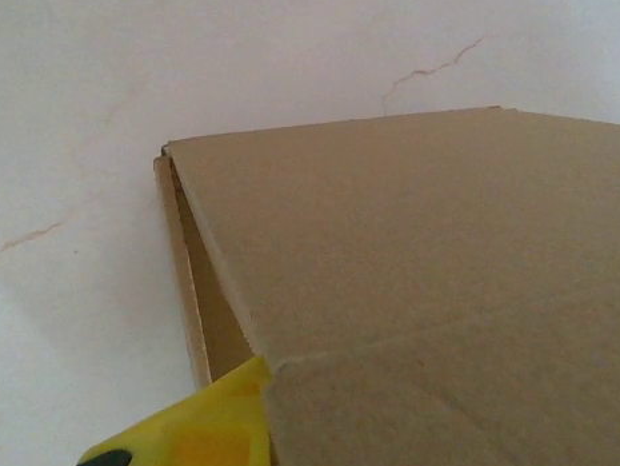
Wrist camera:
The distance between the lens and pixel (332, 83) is 25.7 centimeters.
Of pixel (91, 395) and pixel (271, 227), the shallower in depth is pixel (271, 227).
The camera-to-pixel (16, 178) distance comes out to 21.3 centimeters.
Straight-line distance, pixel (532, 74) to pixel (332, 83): 12.1 centimeters.
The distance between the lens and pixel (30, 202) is 21.4 centimeters.
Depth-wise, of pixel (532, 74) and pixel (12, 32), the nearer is pixel (12, 32).
